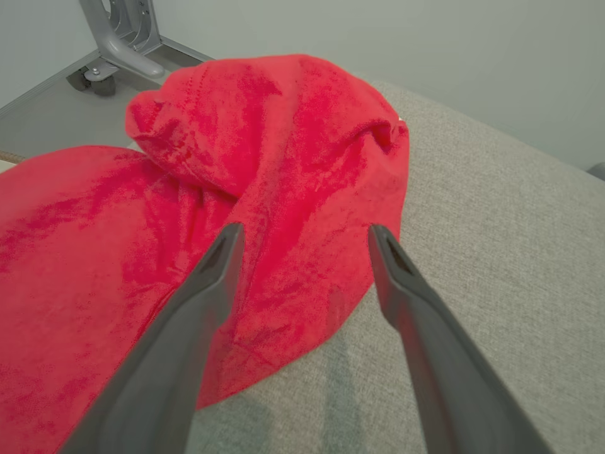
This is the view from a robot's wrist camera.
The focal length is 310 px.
**Tell me how far into the scene the garment @ (271, 176) sits, measured from the camera. [cm]**
13.5

**Please compute the straight-line distance between the spot at (266, 95) and the garment @ (271, 176). [cm]**
4.6

**How far from the camera would you say the spot at (372, 385) is, in cm?**
14.5

**Looking at this photo, what's the depth of the spot at (266, 95), in cm?**
15.1

**Quick one: depth of the spot at (534, 352), in cm?**
16.3

**Along the viewing direction, how far away is the spot at (310, 185), in cm?**
16.4

